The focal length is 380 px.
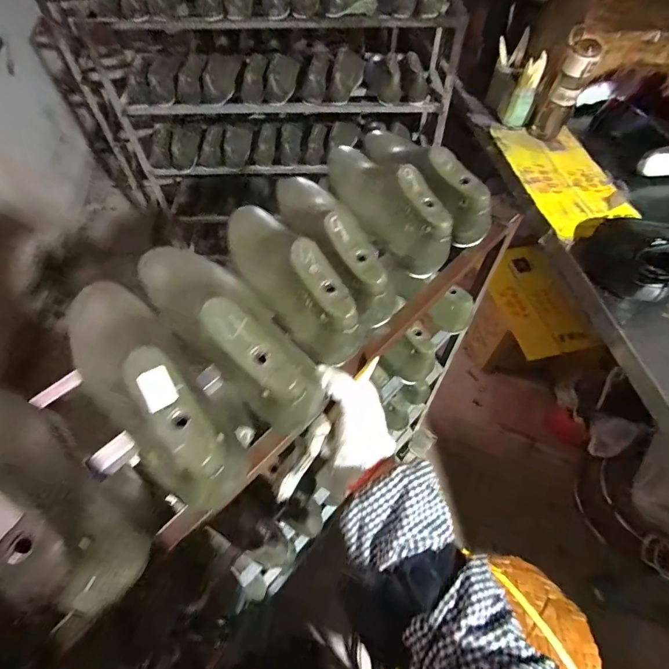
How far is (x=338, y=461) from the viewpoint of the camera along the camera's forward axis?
0.380 meters

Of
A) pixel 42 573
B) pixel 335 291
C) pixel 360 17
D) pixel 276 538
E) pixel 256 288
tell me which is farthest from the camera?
pixel 360 17

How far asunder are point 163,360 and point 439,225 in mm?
321

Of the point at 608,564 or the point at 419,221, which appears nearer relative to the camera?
the point at 419,221

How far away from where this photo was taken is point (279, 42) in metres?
1.314

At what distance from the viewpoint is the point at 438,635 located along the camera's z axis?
29.3 cm

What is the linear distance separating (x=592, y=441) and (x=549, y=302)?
464 mm

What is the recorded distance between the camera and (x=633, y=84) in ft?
3.798

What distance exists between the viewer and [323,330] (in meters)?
0.380

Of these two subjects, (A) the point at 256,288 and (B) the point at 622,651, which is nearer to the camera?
(A) the point at 256,288

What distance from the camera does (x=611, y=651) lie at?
1132 mm

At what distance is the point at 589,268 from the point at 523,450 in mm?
885

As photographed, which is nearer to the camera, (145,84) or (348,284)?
(348,284)

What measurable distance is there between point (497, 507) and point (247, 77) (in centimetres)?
176.2

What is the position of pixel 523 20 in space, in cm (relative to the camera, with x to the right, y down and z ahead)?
(50.5, -83.7, 101.5)

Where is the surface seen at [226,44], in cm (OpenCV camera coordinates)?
(-36.6, -97.9, 128.7)

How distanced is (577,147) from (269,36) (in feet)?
3.451

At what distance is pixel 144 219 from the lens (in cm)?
182.4

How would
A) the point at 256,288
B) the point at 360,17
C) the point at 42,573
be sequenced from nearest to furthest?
the point at 42,573, the point at 256,288, the point at 360,17

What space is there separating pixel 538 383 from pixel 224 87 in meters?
1.457

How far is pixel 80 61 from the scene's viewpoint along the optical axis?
4.175ft

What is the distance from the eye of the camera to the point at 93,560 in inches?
9.75

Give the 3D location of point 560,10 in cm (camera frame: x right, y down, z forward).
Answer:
(55.8, -80.1, 94.0)
